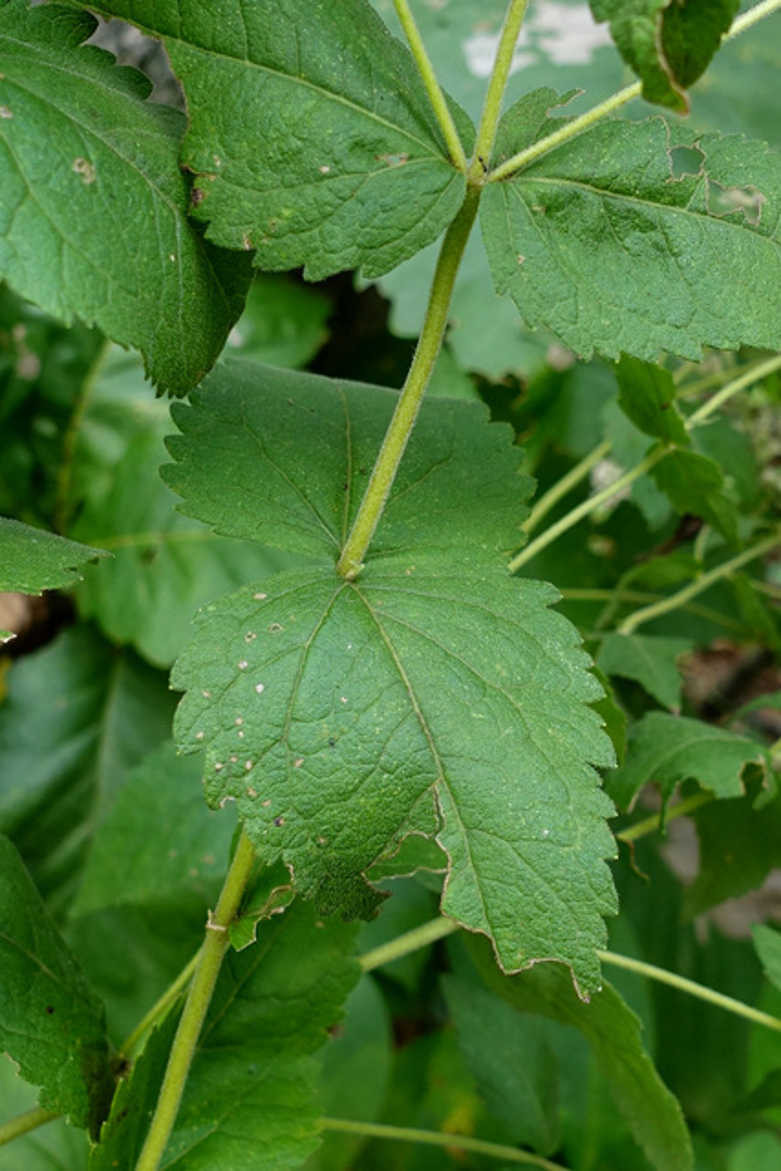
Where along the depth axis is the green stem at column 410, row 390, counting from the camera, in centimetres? Approx. 31.3 cm.
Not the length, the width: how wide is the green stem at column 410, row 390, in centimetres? Approx. 0.3 cm.
